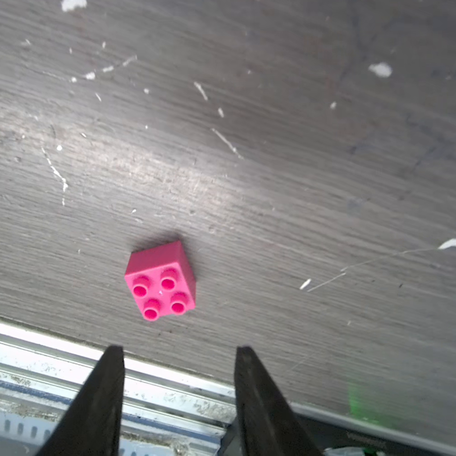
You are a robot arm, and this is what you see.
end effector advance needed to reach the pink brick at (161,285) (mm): 59
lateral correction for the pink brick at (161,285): left
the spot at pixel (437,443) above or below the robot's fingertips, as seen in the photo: below
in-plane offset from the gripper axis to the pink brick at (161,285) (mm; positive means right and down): -16, 27
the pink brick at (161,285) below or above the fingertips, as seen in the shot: above
